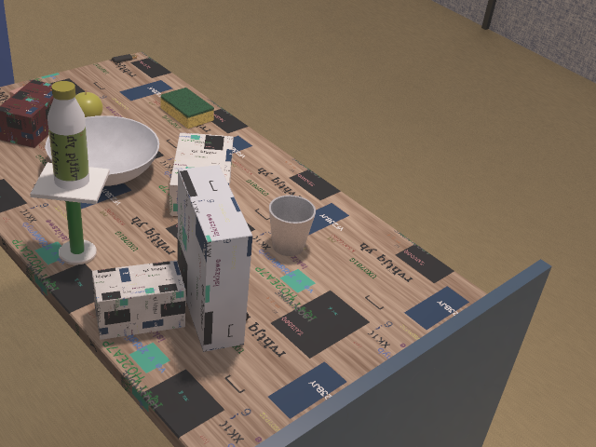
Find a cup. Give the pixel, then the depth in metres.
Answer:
[291, 232], 1.231 metres

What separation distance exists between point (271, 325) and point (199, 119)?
56.9cm

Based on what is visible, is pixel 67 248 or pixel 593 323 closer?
pixel 67 248

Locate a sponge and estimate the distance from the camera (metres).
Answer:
[186, 107], 1.556 metres

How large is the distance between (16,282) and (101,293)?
1.382 meters

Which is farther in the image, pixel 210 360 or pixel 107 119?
pixel 107 119

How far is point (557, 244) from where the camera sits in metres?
2.727

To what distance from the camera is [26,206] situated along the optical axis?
1308mm

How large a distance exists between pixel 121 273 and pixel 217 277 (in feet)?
0.537

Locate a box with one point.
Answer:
[213,256]

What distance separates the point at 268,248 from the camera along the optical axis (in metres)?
1.282

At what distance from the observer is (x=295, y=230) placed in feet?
4.030

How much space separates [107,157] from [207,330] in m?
0.511

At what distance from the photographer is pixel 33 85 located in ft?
4.918

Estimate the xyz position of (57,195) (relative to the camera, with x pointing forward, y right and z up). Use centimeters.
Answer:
(111.1, -34.0, 4.0)

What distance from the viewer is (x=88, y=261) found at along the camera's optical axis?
120.8 cm

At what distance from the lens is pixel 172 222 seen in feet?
4.305

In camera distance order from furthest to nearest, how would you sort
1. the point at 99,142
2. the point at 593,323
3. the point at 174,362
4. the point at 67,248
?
1. the point at 593,323
2. the point at 99,142
3. the point at 67,248
4. the point at 174,362

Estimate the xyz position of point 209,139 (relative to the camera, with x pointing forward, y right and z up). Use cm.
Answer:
(140.8, -15.8, 15.1)

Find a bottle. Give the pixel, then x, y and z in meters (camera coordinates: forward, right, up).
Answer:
[68,138], at (1.072, -0.314, 0.116)

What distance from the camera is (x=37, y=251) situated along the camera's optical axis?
48.03 inches
